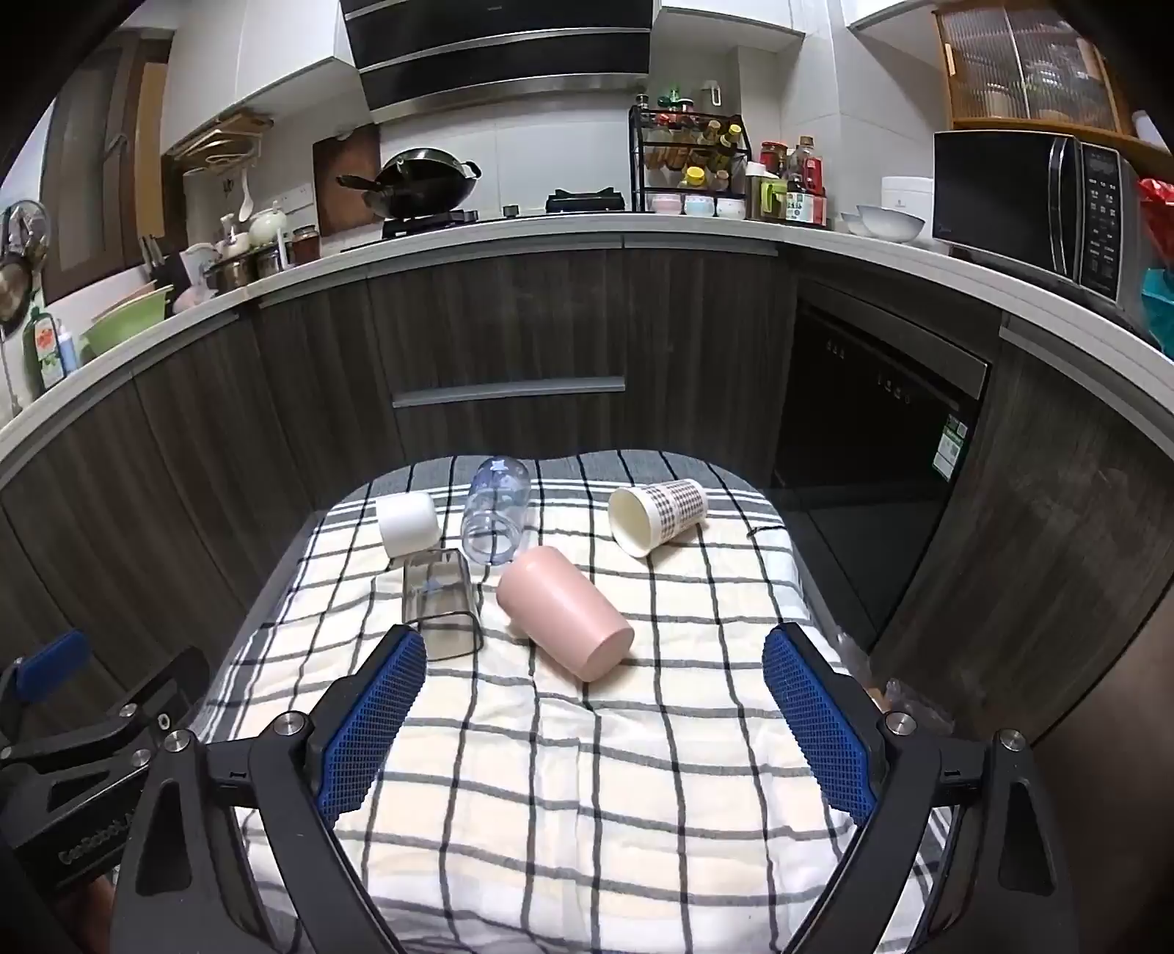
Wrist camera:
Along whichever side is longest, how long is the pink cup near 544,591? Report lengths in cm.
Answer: Roughly 11.9 cm
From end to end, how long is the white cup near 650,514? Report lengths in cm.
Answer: Roughly 10.7 cm
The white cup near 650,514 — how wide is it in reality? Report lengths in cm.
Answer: Roughly 6.0 cm
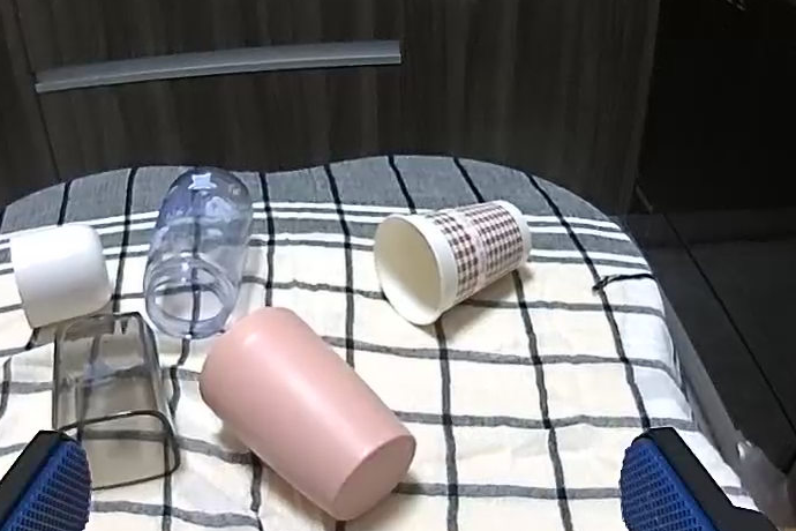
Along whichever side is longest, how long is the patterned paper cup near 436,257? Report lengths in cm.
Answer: Roughly 10.7 cm
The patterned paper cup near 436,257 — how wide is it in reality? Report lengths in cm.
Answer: Roughly 6.0 cm
